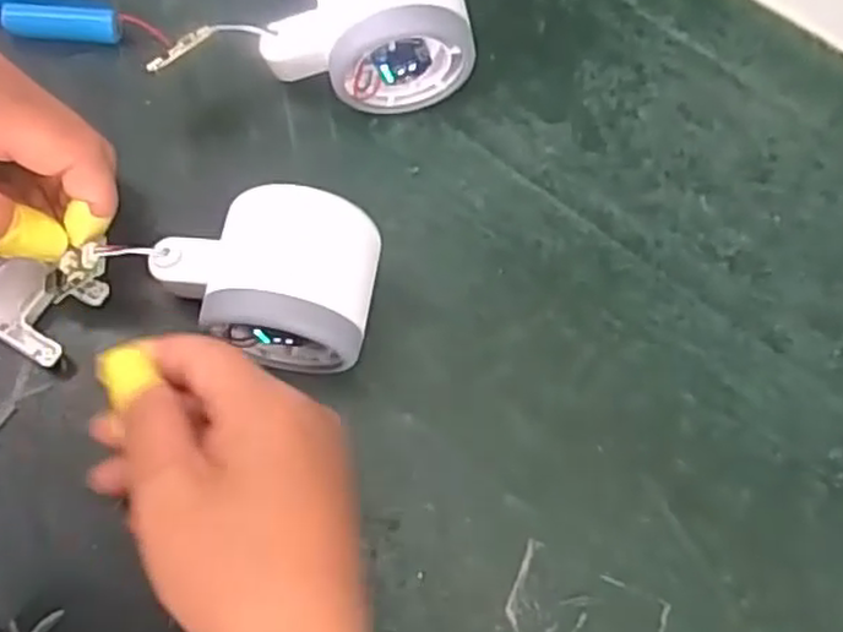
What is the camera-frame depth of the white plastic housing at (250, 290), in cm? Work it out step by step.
Edge pixels: (147, 264), (379, 264)
Physical size parallel to the image plane ≈ 8.7 cm
Size in the image = 379 - 147 = 232 px
Focal length ≈ 840 px
Depth = focal length · physical size / size in the image = 840 · 8.7 / 232 = 31.5 cm
